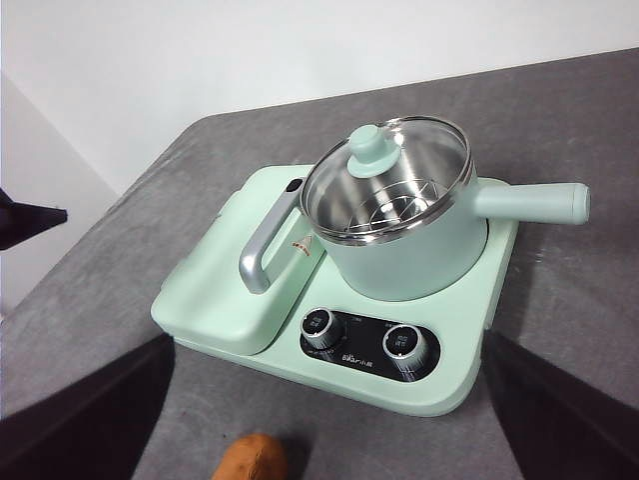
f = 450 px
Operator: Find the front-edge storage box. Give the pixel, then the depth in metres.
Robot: Front-edge storage box not visible.
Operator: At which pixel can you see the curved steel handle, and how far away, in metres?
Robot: [256, 243], 0.447 meters
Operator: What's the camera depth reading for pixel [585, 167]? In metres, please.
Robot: ~0.500 meters.
